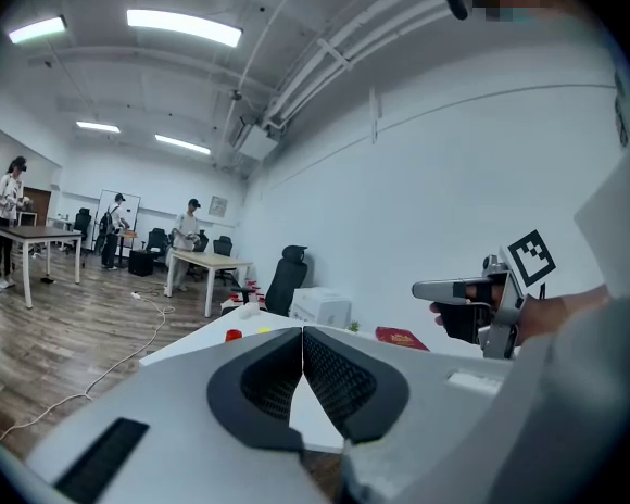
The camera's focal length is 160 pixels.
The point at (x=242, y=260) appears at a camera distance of 143.0 in.
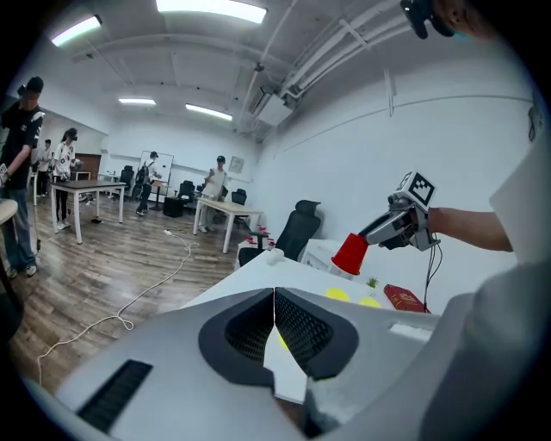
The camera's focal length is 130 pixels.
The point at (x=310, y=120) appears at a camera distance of 73.0 in.
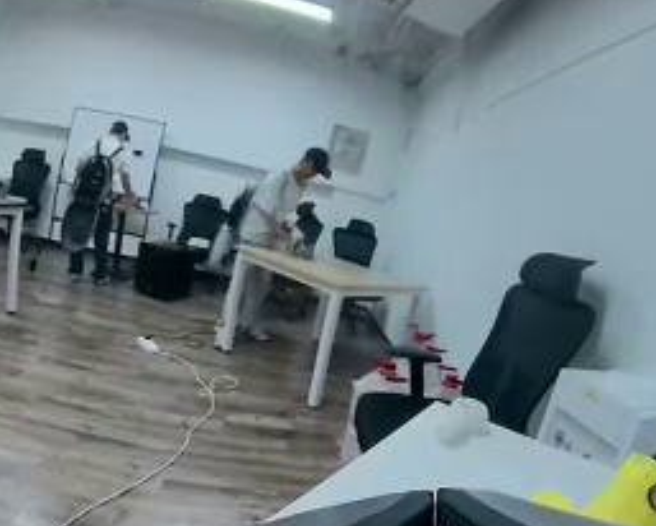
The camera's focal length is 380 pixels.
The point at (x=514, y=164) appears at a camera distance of 78.5 in.
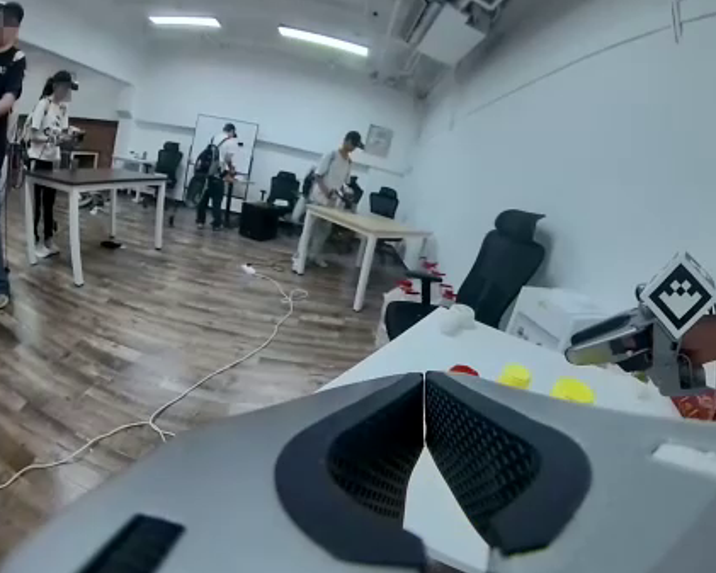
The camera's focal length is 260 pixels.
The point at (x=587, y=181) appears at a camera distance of 32.9 in.
